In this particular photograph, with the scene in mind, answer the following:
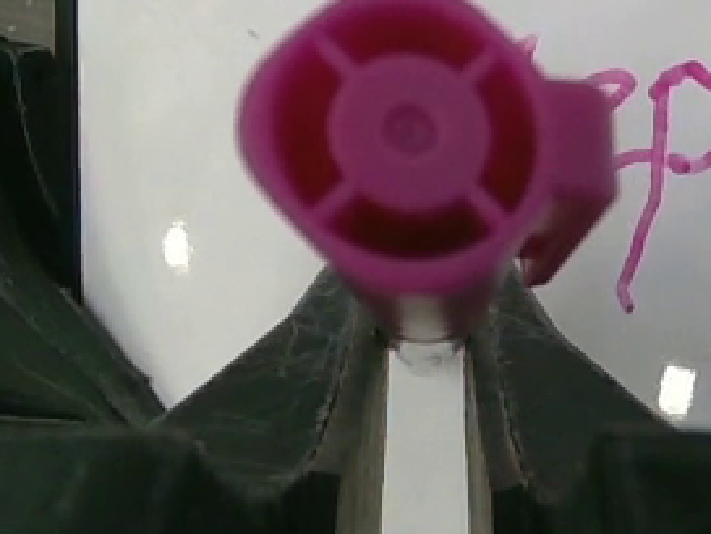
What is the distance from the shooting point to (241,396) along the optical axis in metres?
0.092

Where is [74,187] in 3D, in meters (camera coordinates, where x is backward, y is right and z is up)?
(-0.236, -0.063, 0.018)

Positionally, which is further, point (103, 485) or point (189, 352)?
point (189, 352)

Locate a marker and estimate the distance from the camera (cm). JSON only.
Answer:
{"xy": [403, 147], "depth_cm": 5.3}

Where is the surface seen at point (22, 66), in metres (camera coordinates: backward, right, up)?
(-0.244, -0.078, 0.047)

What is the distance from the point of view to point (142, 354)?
0.778 ft

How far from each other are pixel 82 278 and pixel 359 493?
0.169 m

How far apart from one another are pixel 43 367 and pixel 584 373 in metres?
0.162

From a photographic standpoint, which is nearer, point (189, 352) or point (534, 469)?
point (534, 469)

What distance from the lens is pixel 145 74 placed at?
0.219 metres

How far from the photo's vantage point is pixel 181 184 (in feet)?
0.727

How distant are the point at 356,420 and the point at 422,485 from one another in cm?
13.2

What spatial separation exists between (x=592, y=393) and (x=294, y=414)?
26mm

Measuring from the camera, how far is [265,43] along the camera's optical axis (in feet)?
0.670

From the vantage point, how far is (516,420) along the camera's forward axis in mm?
84

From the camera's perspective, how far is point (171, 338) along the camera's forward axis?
9.13 inches

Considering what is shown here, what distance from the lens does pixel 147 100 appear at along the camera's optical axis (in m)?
0.220
